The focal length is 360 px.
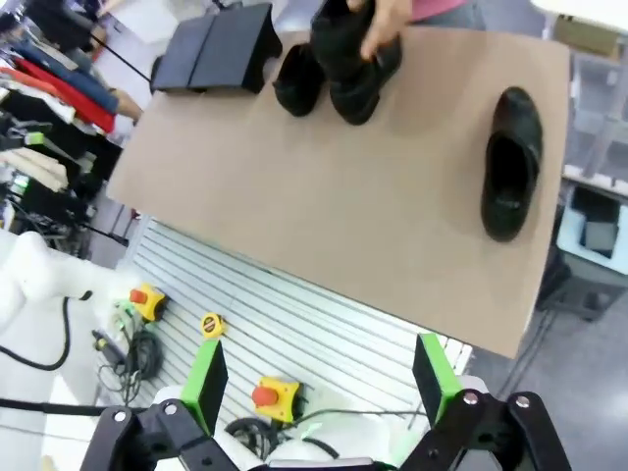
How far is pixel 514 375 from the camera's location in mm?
1126

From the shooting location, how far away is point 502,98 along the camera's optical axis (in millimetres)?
493

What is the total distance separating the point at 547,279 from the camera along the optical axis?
96.0 cm

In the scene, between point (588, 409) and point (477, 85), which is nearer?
point (477, 85)

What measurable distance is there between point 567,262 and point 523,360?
0.497m

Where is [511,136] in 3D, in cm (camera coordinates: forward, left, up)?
(41.8, -26.9, 14.5)

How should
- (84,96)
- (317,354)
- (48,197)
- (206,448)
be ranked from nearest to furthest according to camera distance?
(206,448) < (317,354) < (84,96) < (48,197)

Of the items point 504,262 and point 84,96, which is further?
point 84,96

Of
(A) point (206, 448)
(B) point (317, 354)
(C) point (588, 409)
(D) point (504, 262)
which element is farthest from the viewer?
(C) point (588, 409)

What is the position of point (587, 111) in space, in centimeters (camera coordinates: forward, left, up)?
(114.0, -118.5, 57.3)

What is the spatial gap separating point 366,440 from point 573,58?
5.837ft

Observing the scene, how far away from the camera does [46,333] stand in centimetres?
146.6

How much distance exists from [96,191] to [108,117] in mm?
1540

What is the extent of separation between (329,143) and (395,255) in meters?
0.265

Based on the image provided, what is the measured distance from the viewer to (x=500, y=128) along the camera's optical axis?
0.432m

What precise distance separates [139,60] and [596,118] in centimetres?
456.7

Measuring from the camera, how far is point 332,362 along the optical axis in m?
0.684

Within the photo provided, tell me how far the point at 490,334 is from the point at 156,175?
885 mm

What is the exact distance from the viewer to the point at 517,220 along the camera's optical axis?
16.38 inches

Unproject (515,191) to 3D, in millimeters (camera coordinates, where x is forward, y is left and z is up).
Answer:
(422, -270, 69)

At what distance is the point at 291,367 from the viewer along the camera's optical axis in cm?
72.0

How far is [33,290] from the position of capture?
67.8 centimetres

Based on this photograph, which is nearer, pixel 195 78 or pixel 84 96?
pixel 195 78
